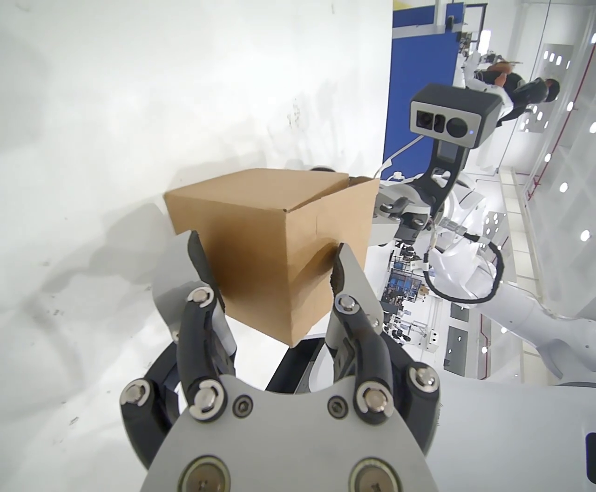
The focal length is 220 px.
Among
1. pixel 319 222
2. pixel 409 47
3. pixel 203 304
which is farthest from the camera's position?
pixel 409 47

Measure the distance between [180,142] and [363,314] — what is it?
0.129 m

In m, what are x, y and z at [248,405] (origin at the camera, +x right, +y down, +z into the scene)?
(-0.012, 0.043, 0.061)

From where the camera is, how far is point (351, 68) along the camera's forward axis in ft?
0.965

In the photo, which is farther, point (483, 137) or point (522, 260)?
point (522, 260)

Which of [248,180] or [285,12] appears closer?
[248,180]

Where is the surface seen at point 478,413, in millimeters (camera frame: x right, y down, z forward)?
(322, 275, 350)

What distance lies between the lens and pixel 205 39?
0.385 feet

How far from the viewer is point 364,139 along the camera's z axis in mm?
410

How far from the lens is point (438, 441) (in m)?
0.342

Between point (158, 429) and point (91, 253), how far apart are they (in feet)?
0.270

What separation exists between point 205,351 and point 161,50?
0.138 meters

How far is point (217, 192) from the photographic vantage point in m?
0.116

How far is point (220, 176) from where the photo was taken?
14.8cm

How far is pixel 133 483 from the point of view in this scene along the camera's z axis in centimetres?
14.1

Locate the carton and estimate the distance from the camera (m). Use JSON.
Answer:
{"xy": [260, 220], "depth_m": 0.096}

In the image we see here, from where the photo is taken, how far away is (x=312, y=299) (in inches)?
4.97

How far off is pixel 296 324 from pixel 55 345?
113 millimetres

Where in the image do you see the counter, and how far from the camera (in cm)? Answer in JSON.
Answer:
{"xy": [117, 117], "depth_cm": 9.3}
